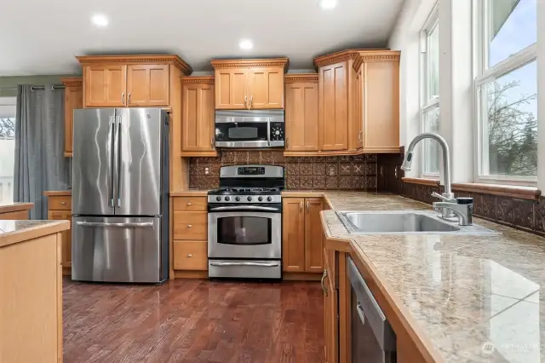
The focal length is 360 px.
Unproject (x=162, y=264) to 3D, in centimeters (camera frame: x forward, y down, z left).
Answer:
(359, 83, 111)

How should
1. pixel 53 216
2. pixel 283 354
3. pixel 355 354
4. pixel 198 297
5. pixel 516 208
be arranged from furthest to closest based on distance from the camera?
pixel 53 216
pixel 198 297
pixel 283 354
pixel 516 208
pixel 355 354

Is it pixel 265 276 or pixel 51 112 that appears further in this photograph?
pixel 51 112

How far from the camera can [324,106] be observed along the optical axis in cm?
383

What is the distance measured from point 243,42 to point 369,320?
3230 millimetres

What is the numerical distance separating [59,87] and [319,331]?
4.19m

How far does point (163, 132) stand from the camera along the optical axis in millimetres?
3621

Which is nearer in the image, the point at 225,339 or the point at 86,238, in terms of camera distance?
the point at 225,339

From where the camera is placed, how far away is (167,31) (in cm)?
329

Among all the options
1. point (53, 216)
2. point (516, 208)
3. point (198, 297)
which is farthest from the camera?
point (53, 216)

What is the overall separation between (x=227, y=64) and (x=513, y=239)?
3.33 m

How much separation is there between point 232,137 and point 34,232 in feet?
8.81

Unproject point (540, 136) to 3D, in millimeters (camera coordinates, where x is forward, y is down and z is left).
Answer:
(1208, -151, -904)

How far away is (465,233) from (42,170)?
15.7 feet

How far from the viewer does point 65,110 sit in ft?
14.0

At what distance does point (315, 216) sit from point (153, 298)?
1694 millimetres

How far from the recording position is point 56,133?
14.6 feet

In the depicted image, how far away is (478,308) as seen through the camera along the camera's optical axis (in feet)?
1.81

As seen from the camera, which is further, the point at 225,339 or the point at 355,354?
the point at 225,339

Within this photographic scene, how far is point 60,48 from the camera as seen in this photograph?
12.1 ft

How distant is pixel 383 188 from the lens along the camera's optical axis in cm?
390

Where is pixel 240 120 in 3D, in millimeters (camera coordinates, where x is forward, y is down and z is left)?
(3898, -663, 348)

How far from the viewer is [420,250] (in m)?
0.98
